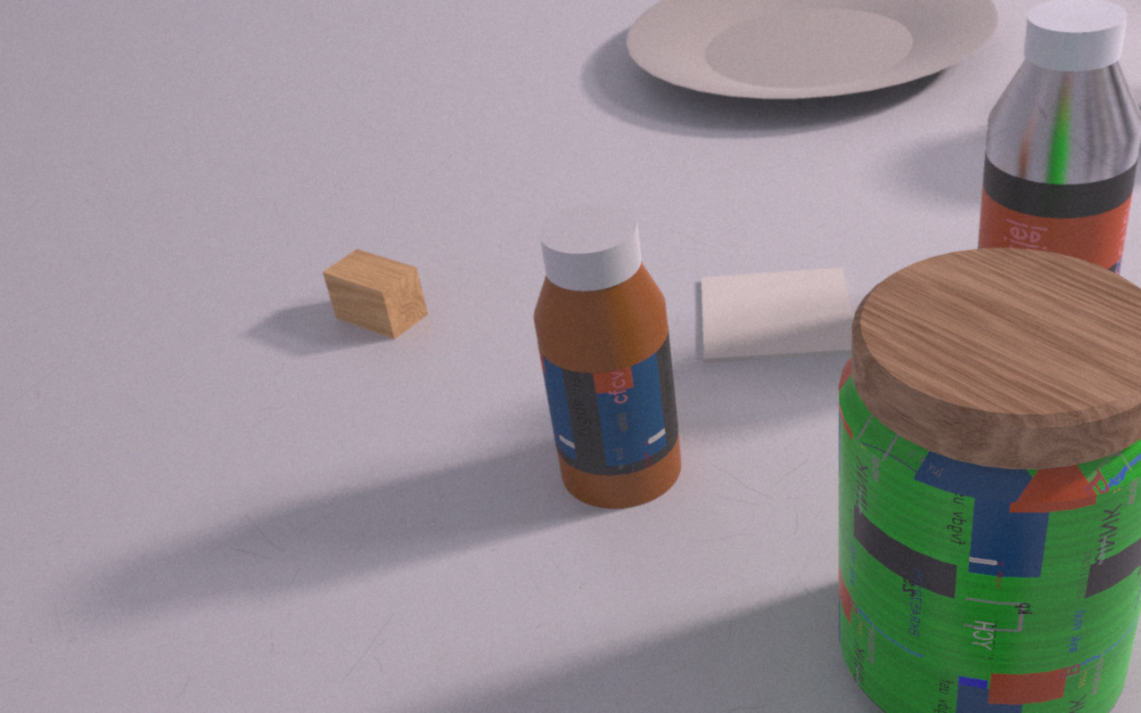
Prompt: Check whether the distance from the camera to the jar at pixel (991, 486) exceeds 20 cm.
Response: yes

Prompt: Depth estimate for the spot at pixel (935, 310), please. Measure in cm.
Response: 27.9 cm

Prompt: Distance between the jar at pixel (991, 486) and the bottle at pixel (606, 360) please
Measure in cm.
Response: 13.8 cm

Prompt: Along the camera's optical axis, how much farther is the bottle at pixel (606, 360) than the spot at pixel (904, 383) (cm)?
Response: 10.7 cm

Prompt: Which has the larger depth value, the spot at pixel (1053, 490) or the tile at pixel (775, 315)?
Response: the tile at pixel (775, 315)

